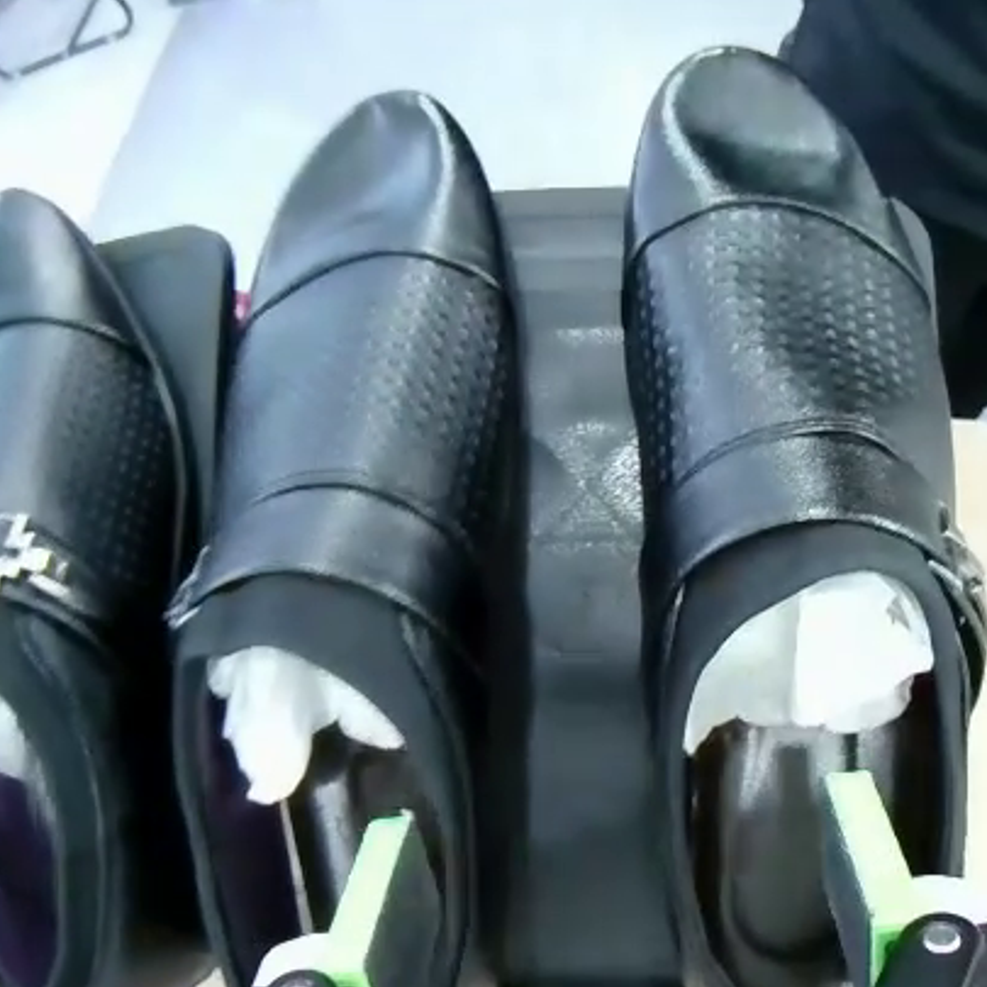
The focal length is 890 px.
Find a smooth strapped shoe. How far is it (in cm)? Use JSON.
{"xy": [30, 576], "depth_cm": 18.7}
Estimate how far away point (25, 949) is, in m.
0.189
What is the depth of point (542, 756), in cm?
25.8
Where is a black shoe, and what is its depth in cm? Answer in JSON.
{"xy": [344, 556], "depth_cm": 17.1}
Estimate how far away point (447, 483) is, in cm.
19.3
